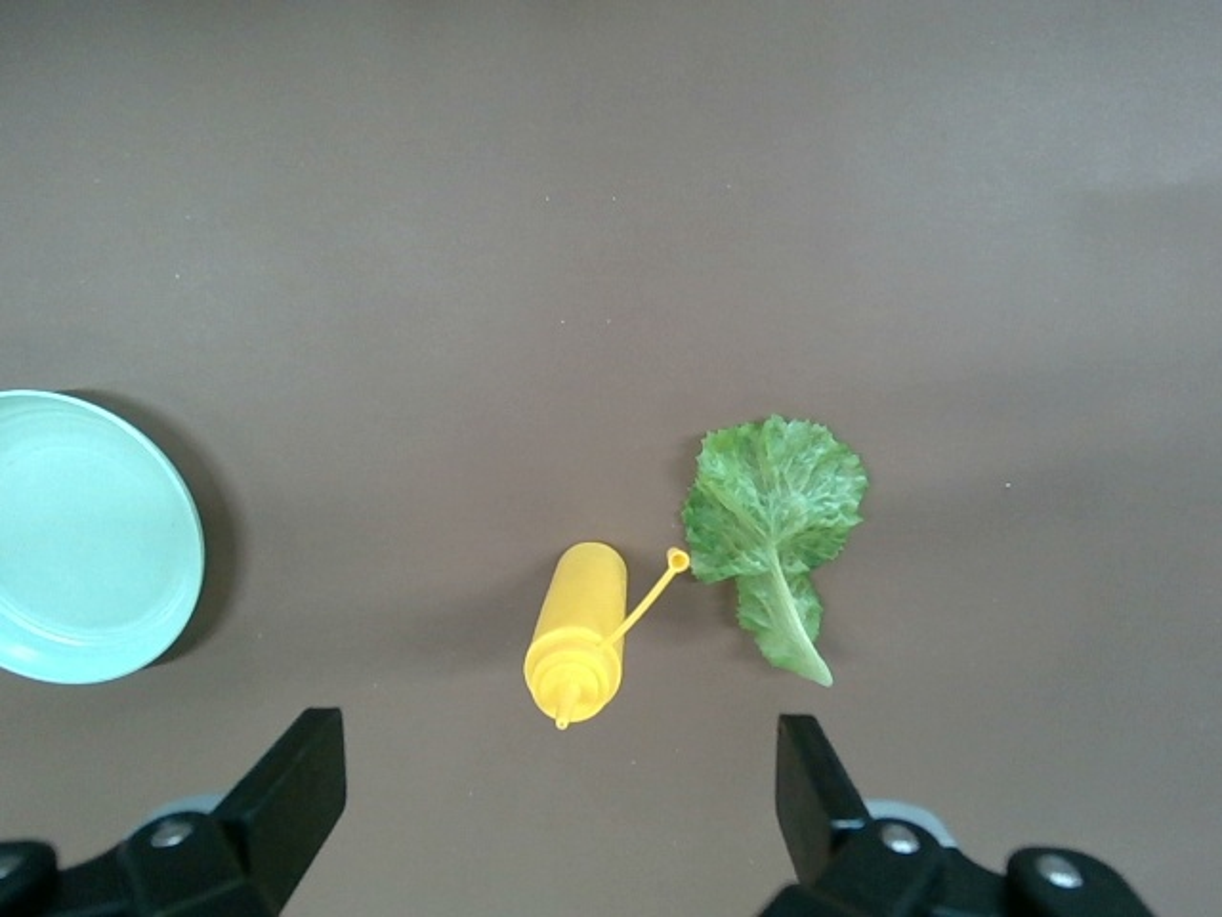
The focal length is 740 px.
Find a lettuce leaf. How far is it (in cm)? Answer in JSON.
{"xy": [774, 497], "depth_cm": 46.0}
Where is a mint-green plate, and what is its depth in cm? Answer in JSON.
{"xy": [100, 520], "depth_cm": 49.0}
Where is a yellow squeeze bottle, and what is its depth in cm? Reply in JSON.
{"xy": [575, 658], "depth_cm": 34.5}
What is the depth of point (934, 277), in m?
0.447
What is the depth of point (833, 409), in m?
0.467
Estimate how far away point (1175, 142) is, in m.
0.427
